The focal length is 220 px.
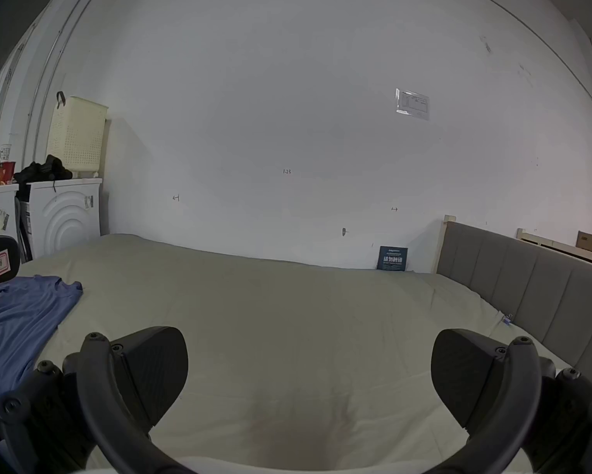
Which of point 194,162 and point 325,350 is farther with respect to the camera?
point 194,162

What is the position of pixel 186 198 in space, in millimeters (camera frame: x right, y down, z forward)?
(-636, -211, 1163)

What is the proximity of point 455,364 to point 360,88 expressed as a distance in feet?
4.286

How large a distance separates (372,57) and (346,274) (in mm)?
1244

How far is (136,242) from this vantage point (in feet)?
3.545

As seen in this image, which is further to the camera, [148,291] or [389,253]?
[389,253]

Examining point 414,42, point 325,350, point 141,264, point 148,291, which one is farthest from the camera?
point 414,42

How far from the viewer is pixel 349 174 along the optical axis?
110.1cm

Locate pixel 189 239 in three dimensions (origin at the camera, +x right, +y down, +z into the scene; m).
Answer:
(-0.628, 0.020, 1.207)

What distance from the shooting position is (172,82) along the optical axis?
40.10 inches

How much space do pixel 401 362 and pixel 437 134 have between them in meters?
1.227

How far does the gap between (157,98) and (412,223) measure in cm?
175.8

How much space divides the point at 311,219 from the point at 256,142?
1.674ft

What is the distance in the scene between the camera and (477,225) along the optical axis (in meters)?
1.113

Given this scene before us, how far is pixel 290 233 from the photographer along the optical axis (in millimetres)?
1173

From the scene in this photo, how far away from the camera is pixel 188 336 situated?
1.545 ft

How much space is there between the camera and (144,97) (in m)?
1.040

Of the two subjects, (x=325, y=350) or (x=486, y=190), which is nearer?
(x=325, y=350)

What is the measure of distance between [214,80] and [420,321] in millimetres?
1538

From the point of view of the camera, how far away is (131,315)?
1.576 ft

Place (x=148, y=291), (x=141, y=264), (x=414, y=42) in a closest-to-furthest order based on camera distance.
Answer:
(x=148, y=291) → (x=141, y=264) → (x=414, y=42)

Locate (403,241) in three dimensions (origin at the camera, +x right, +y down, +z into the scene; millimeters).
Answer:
(610, 31, 1156)

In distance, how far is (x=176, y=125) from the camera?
3.543 feet
